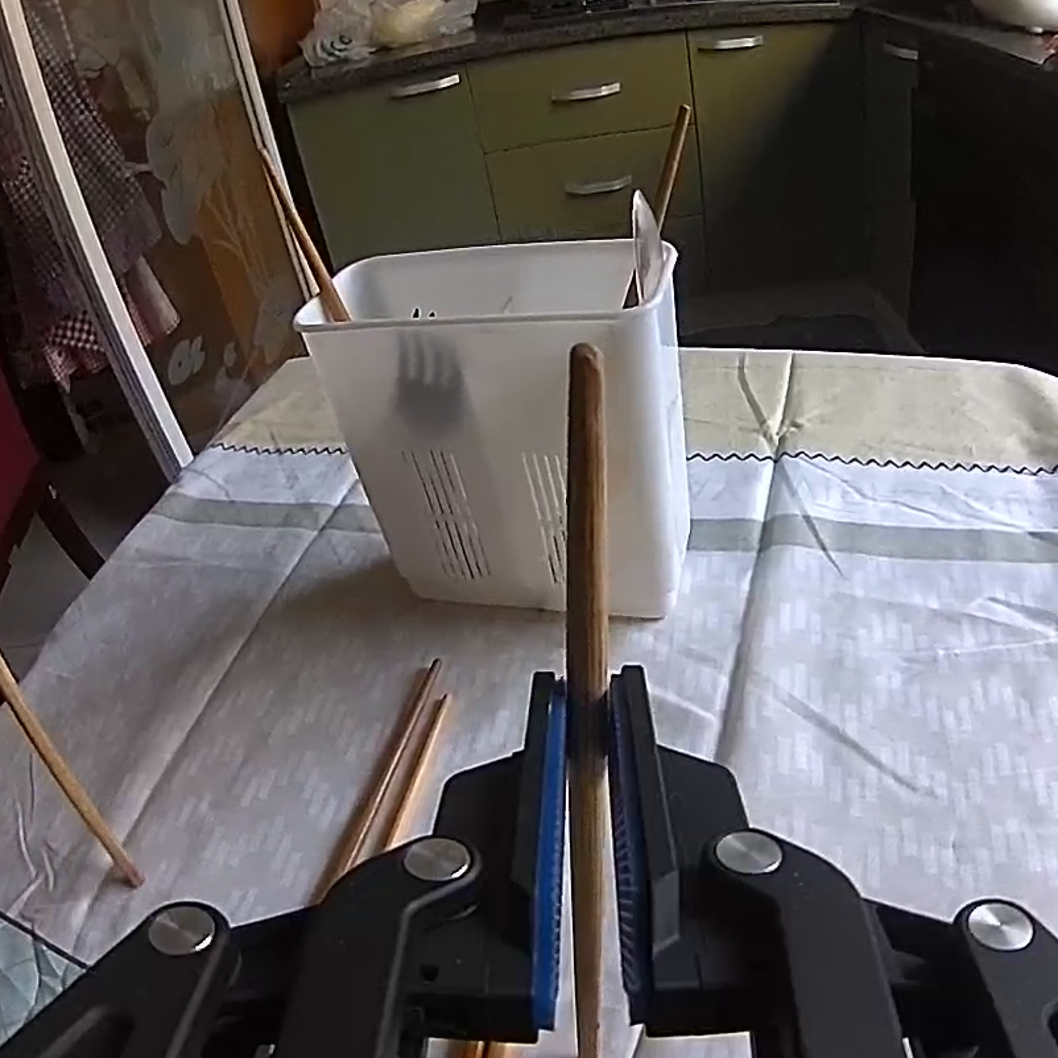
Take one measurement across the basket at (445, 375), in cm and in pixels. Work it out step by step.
Physical size ~ 16.0 cm
Edge pixels: (483, 247), (502, 604)
Size in the image = sqrt((502 - 483)**2 + (604 - 247)**2) = 358 px
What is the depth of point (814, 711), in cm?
30.8
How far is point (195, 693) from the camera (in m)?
0.365
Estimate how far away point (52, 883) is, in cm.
28.5
